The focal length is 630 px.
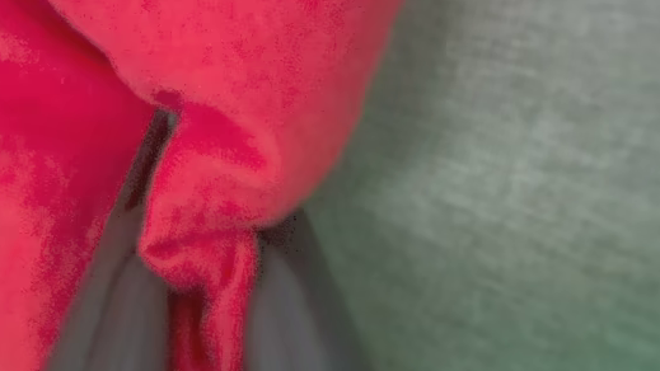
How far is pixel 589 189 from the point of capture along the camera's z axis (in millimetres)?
79

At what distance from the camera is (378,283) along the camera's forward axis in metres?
0.091

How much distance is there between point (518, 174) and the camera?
8.2cm

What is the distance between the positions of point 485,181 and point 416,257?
1.4 cm

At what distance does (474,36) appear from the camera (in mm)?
80

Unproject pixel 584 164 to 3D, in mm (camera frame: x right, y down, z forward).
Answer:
(29, -3, 79)

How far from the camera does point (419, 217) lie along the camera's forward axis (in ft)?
0.286

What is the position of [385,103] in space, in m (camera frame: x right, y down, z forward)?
(0.007, -0.011, 0.085)

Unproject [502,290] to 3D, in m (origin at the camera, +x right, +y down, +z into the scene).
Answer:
(0.021, 0.012, 0.086)

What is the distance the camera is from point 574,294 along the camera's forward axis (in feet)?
0.272

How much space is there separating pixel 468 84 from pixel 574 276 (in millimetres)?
25

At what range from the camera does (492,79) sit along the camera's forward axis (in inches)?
3.15

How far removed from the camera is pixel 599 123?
7.7cm

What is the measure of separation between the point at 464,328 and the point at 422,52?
0.036 metres

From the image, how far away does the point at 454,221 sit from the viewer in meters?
0.086

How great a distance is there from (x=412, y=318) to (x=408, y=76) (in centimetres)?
3.2
